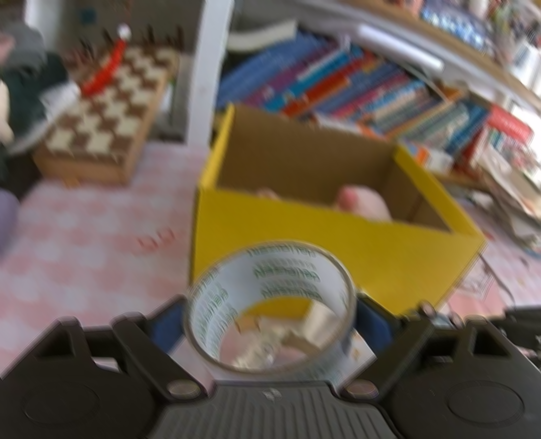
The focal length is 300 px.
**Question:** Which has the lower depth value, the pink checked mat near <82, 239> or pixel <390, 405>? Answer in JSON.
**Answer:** {"value": "pixel <390, 405>"}

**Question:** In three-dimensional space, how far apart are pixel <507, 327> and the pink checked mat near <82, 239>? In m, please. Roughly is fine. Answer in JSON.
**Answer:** {"value_m": 0.40}

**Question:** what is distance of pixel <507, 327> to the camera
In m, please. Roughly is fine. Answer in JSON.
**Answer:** {"value_m": 0.17}

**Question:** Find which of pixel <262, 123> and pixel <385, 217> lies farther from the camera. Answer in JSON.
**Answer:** {"value": "pixel <262, 123>"}

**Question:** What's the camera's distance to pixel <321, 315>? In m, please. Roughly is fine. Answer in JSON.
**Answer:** {"value_m": 0.22}

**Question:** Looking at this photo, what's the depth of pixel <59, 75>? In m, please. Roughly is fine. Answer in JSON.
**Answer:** {"value_m": 0.40}

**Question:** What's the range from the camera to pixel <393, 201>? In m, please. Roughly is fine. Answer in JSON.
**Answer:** {"value_m": 0.38}

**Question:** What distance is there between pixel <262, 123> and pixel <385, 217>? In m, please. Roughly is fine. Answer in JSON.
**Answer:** {"value_m": 0.19}

